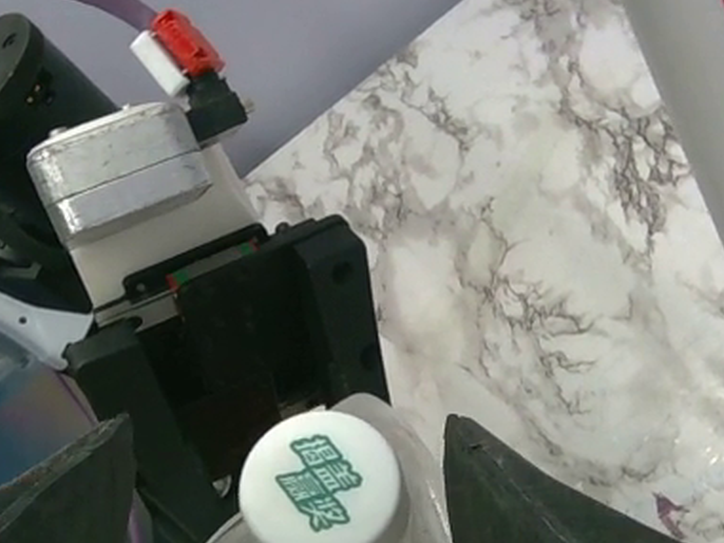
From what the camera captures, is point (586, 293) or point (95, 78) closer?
point (586, 293)

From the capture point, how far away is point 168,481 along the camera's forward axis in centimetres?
22.5

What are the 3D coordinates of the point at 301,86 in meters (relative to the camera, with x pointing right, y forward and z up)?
(-0.065, 0.796, 0.193)

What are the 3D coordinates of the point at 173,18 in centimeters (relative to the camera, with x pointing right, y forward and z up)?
(-5.0, 20.0, 6.7)

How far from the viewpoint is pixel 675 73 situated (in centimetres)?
17.9

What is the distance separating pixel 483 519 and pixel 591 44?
0.57 metres

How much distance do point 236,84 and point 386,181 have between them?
0.707ft

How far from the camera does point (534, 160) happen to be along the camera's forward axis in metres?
0.58

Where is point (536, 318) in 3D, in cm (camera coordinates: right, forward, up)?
(11.6, 50.4, -3.2)

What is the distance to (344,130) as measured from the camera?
0.74 metres

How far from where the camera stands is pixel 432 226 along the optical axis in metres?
0.60

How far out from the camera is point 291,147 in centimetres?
78.3

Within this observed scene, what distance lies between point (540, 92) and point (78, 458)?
564mm

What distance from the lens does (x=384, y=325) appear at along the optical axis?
0.58 m

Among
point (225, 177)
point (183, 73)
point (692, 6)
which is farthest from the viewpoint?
point (225, 177)

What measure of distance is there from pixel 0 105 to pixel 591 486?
0.36m

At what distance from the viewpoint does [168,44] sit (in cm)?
19.9

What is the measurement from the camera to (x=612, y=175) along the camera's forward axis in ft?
1.75

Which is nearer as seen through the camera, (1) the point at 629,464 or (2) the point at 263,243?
(2) the point at 263,243

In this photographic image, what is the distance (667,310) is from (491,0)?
0.38 metres

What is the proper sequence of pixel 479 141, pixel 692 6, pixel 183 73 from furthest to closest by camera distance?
pixel 479 141 > pixel 183 73 > pixel 692 6

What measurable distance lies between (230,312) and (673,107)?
0.457ft

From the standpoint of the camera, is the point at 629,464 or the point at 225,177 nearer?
the point at 225,177
